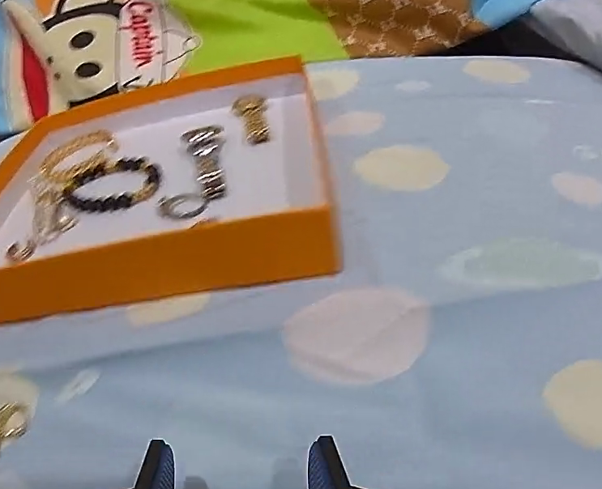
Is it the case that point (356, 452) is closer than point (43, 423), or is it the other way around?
point (356, 452)

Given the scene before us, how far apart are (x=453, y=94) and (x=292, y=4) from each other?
23.6cm

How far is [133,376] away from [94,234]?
11.5 centimetres

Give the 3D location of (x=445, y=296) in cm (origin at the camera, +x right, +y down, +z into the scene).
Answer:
(5.3, 1.8, 17.9)

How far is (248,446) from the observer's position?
0.469 feet

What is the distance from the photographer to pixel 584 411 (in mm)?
132

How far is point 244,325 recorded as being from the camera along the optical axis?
18.1cm

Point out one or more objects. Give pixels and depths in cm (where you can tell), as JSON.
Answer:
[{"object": "orange box", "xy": [141, 274], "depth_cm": 19.3}, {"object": "black bead bracelet", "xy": [113, 185]}]

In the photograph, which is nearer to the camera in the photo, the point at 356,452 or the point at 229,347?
the point at 356,452

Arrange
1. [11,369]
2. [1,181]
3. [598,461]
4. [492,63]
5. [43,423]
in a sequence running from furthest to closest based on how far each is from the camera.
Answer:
[492,63]
[1,181]
[11,369]
[43,423]
[598,461]

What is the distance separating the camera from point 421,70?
1.212 ft

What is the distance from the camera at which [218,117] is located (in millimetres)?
348

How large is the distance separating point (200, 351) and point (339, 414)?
5.7 centimetres

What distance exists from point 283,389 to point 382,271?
64 millimetres

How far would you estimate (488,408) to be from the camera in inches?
5.52

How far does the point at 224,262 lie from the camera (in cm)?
19.2

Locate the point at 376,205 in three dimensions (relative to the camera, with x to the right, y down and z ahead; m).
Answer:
(0.035, -0.019, 0.232)

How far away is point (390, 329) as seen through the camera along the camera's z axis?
17.1 centimetres
